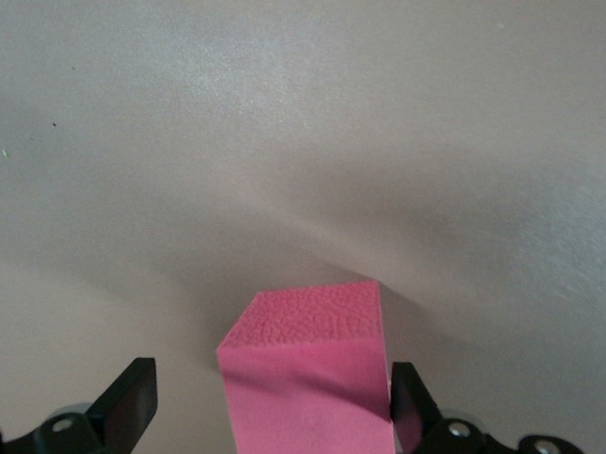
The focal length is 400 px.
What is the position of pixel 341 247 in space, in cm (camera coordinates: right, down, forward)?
(1.8, 1.0, 18.8)

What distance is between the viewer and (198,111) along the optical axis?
184mm

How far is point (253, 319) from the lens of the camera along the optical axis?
0.542ft

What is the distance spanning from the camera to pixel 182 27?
17.7cm

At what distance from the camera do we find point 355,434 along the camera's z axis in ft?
0.466

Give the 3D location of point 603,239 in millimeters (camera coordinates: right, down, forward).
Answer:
(129, 6, 171)

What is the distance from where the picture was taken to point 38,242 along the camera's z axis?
0.692 ft

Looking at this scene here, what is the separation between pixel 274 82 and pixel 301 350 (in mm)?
114

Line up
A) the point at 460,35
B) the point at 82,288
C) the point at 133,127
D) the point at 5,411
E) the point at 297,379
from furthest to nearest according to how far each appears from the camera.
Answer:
the point at 5,411, the point at 82,288, the point at 133,127, the point at 460,35, the point at 297,379

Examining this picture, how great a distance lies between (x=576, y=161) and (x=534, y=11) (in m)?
0.062

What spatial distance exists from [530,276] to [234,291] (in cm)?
13.8

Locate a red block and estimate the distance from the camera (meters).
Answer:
[312,385], 0.140 meters

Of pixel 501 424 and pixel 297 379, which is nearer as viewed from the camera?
pixel 297 379

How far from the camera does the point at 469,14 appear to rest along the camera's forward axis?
16.1 centimetres

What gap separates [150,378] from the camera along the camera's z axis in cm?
14.4

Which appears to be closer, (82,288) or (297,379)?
(297,379)

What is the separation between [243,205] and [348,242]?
5.3cm

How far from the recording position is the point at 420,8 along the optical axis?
0.163m
